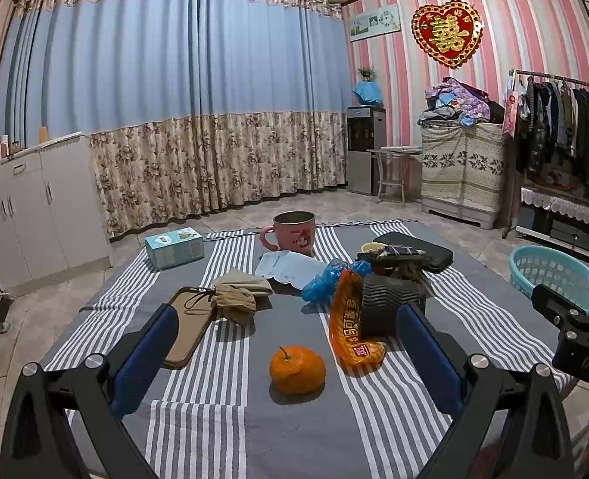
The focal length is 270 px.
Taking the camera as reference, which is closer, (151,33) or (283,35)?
(151,33)

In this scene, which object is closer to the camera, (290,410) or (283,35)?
(290,410)

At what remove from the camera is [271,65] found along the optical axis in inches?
92.28

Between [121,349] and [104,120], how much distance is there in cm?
240.1

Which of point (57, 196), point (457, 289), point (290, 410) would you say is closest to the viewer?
point (290, 410)

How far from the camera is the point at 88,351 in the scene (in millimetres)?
239

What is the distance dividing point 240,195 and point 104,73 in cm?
182.8

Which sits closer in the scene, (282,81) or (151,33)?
(151,33)

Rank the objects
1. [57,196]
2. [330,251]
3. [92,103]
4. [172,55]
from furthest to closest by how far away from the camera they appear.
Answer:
1. [172,55]
2. [92,103]
3. [57,196]
4. [330,251]

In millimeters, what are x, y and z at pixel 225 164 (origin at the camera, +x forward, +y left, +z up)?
(2434, 660, 719)

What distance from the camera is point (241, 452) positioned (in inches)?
6.22

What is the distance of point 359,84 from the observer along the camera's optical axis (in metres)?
2.645

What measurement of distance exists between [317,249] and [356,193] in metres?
2.662

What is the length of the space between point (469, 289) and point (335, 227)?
0.341m

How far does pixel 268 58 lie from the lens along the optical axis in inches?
90.42

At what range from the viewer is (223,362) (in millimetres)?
261

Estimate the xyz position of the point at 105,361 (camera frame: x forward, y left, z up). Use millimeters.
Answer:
(60, 57, -38)

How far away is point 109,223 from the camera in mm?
1868

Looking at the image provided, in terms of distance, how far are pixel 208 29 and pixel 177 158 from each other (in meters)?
1.323

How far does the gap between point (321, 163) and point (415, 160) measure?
3.585 ft

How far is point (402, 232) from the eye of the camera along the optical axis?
22.71 inches

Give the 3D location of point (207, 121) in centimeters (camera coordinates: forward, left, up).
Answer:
(217.4, 79.0, 107.6)

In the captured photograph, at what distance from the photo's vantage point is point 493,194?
66.20 inches
